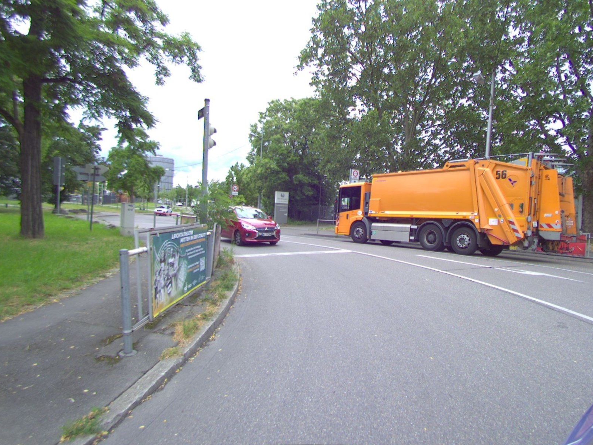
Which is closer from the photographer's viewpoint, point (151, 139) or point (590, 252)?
point (590, 252)

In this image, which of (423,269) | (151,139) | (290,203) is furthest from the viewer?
(151,139)

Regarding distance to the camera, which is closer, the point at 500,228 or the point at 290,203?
the point at 500,228

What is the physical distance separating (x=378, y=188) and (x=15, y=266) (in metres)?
13.5

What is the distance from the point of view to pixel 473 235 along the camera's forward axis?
12.9 m

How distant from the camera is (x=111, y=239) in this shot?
425 inches

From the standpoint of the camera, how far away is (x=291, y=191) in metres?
37.5

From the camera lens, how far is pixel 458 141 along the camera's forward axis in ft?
90.0

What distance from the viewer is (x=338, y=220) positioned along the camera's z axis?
18339mm

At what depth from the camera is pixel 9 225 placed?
1257 centimetres

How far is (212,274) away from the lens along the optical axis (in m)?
7.17

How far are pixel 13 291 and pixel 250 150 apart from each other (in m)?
36.4

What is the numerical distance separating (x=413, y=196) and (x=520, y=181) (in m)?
4.11

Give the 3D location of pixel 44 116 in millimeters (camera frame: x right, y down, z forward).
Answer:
(-6893, -2796, 10359)

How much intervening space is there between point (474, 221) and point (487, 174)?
1.66 m

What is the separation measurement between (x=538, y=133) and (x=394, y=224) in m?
12.4

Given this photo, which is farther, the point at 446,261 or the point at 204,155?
the point at 446,261

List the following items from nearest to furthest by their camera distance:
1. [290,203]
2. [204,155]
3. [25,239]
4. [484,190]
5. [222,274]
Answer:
[222,274], [204,155], [25,239], [484,190], [290,203]

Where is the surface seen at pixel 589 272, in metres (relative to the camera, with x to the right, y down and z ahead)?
(7.59, 1.25, 9.21)

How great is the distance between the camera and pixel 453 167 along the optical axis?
13709 millimetres

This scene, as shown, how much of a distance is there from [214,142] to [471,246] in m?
9.72

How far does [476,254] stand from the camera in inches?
500

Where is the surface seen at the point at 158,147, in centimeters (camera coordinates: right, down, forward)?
(-2232, -1176, 6066)
